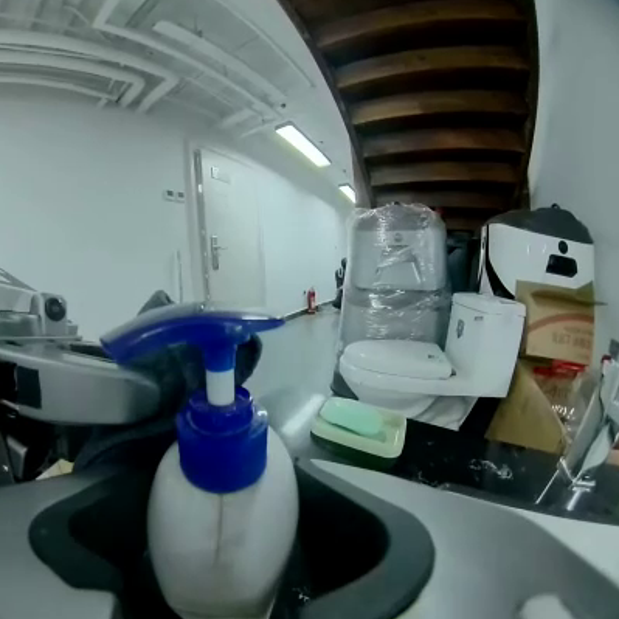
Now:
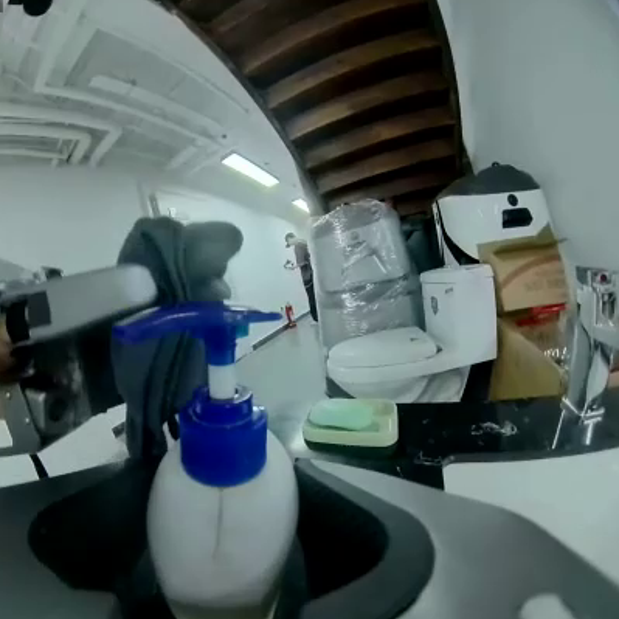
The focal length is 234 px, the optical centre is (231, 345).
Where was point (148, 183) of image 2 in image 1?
[195, 139]
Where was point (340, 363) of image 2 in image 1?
[353, 362]
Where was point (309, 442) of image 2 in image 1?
[315, 437]
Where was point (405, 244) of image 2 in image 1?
[446, 259]
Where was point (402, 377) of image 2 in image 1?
[411, 391]
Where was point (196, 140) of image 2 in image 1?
[253, 103]
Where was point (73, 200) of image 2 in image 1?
[116, 144]
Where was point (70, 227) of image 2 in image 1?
[109, 170]
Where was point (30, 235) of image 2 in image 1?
[66, 172]
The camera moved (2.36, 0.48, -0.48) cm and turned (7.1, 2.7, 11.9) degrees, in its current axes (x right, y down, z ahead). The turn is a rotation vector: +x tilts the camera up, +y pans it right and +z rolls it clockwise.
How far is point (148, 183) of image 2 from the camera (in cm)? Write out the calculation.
Match in image 1: (195, 139)
Lens distortion: too large to triangulate
Estimated depth ≈ 196.7 cm
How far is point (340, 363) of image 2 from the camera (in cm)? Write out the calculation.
Match in image 1: (353, 362)
Lens distortion: too large to triangulate
Estimated depth ≈ 89.8 cm
